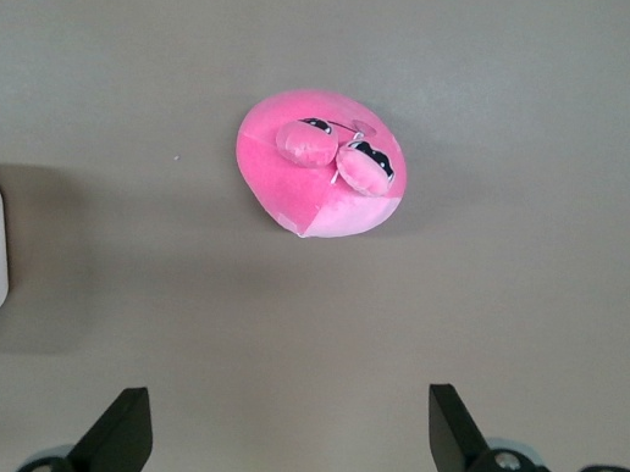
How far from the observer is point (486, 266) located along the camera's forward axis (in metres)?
0.597

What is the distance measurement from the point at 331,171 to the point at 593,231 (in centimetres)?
36.9

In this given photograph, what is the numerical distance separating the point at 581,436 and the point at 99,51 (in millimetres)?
800

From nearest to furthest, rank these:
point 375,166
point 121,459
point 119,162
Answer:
point 121,459 → point 375,166 → point 119,162

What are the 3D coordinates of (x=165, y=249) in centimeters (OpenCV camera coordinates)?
(-19.3, 1.7, 61.3)

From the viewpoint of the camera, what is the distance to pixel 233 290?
24.44 inches

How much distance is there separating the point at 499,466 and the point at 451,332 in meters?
0.538

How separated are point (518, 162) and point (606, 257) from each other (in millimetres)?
168

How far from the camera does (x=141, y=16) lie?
21.78 inches

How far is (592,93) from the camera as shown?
0.545 m

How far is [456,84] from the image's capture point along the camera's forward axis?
55.1 cm

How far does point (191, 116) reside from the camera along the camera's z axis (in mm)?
575

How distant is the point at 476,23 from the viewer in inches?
21.08

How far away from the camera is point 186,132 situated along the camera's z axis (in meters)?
0.580

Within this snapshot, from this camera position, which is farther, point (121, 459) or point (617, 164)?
point (617, 164)

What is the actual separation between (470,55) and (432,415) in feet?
1.618

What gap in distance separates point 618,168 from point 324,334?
420mm

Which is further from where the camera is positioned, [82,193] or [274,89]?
[82,193]

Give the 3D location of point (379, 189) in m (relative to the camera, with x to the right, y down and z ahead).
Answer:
(0.057, -0.041, 0.418)

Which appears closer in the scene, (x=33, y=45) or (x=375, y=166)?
(x=375, y=166)

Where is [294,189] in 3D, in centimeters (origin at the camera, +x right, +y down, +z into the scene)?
(-1.9, -4.4, 45.1)

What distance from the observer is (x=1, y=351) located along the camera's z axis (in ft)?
2.153

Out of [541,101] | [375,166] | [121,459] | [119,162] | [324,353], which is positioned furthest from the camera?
[324,353]
